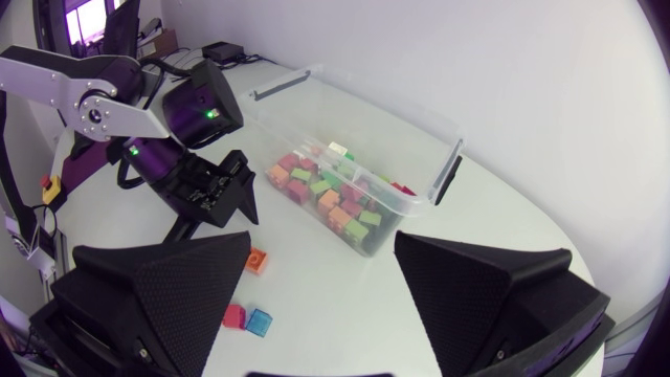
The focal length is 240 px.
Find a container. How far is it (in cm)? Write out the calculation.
Location: (361, 151)
Endpoints: (296, 204), (385, 89)
Size in the image = sqrt((385 - 296)^2 + (204 - 89)^2) = 145 px
Physical size ≈ 23.5 cm
Distance from the camera = focal length * physical size / size in the image = 240 * 23.5 / 145 = 38.9 cm
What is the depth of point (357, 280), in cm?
31.5
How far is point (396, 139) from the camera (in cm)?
37.0
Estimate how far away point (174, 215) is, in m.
0.37
